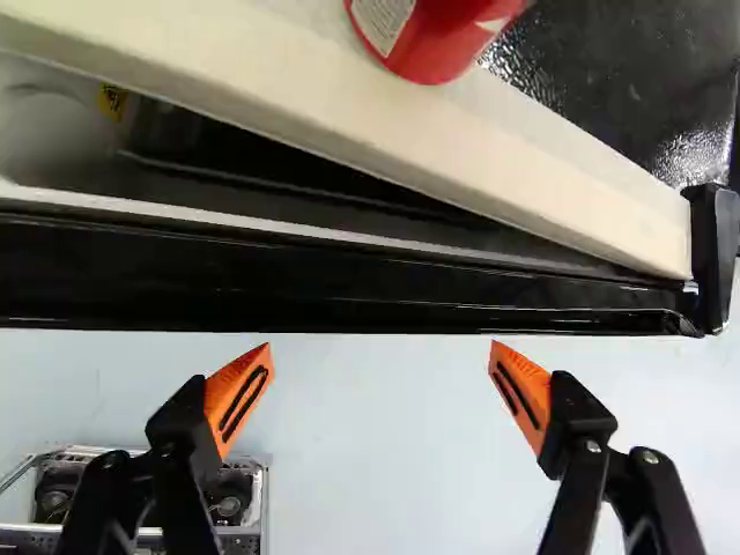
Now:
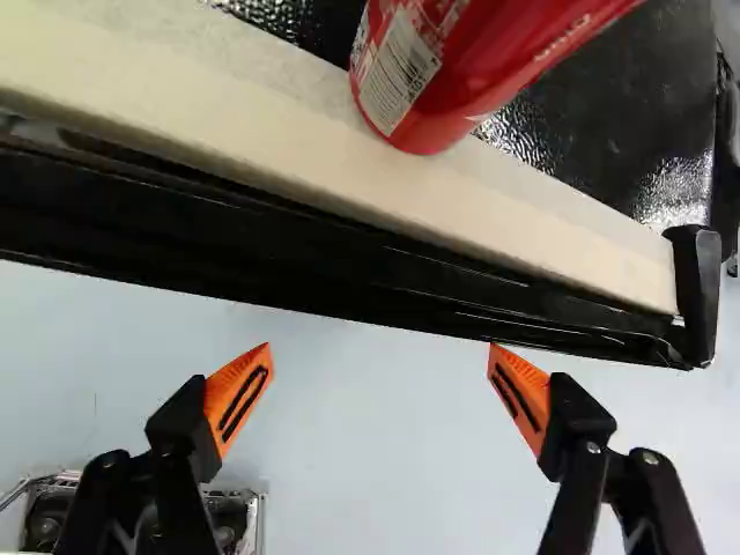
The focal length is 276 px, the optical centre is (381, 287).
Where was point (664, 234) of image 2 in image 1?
[682, 192]
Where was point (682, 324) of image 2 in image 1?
[696, 290]
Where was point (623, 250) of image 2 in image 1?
[641, 207]
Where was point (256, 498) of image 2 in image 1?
[260, 470]
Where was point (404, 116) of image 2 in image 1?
[403, 24]
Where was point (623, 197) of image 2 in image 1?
[643, 149]
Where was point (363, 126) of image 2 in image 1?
[357, 45]
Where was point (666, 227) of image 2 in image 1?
[685, 185]
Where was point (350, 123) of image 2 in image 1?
[342, 41]
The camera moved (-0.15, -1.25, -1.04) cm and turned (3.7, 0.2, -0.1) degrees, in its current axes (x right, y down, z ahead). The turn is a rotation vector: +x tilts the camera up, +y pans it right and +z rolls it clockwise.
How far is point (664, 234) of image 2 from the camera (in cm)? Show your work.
Match in image 1: (682, 192)
Lens distortion: too large to triangulate
Depth by eye ≈ 19.3 cm
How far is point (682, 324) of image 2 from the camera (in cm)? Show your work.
Match in image 1: (696, 290)
Lens distortion: too large to triangulate
Depth by eye ≈ 19.8 cm
